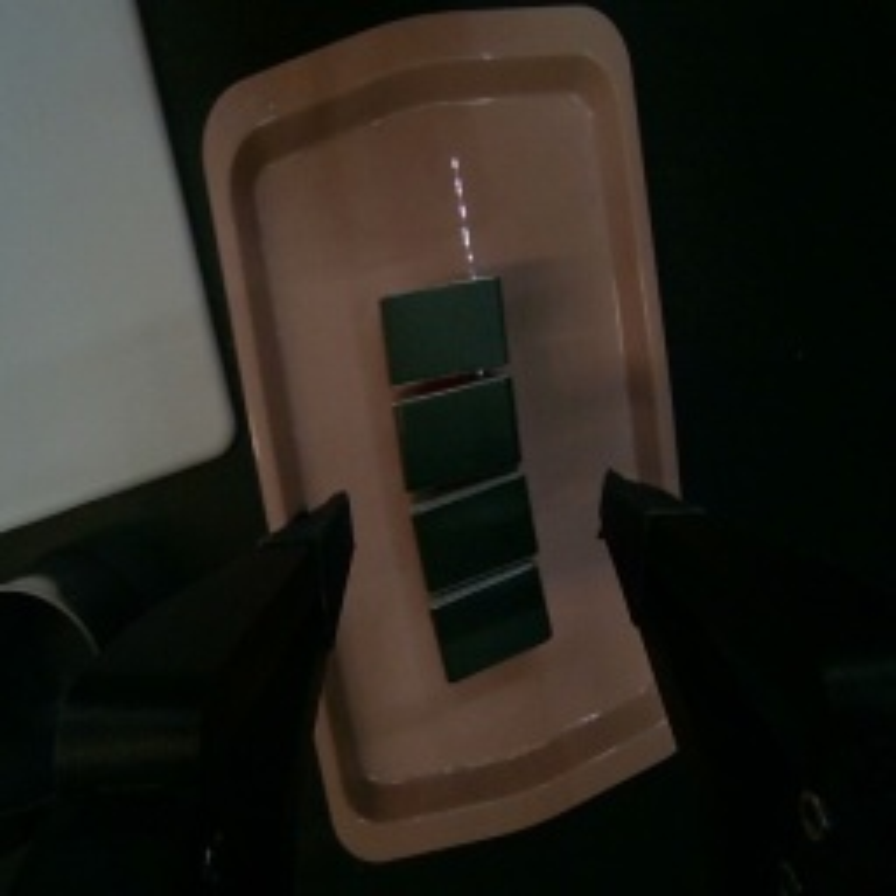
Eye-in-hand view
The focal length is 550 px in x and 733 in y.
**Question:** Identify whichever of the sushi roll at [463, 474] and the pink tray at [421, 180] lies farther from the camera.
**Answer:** The pink tray

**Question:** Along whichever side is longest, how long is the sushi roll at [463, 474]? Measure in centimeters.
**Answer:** 3.8 cm

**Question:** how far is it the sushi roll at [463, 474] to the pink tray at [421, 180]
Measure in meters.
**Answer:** 0.086 m

